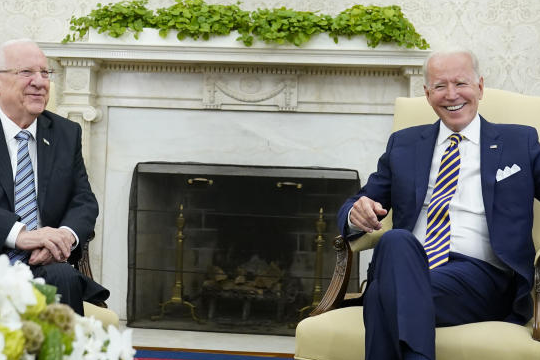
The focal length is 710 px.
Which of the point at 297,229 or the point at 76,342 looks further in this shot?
the point at 297,229

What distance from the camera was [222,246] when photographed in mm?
4786

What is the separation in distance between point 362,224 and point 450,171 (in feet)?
1.48

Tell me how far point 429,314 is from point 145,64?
3090mm

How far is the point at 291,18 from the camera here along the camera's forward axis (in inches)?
171

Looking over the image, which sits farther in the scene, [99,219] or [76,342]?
[99,219]

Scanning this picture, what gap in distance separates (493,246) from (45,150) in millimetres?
1692

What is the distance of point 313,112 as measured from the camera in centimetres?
467

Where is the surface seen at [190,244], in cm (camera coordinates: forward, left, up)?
(481, 55, -44)

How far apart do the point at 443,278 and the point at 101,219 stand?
115 inches

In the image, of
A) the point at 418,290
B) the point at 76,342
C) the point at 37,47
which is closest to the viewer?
the point at 76,342

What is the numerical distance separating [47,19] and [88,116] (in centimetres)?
81

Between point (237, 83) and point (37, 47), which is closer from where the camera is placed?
point (37, 47)

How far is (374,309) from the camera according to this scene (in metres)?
2.08

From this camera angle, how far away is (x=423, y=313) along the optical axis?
202 centimetres

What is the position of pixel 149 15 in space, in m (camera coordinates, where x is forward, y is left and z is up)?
(4.43, 0.76, 1.03)

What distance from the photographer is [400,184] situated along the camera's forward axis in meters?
2.69

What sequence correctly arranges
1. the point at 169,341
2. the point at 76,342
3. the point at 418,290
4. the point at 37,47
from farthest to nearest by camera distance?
the point at 169,341 > the point at 37,47 > the point at 418,290 > the point at 76,342

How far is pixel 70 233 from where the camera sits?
8.21 ft

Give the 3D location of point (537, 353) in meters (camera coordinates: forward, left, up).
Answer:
(2.04, -0.76, -0.49)

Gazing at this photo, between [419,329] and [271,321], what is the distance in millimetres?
2821

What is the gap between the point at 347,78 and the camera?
462 centimetres

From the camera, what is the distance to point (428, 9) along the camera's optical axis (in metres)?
4.73
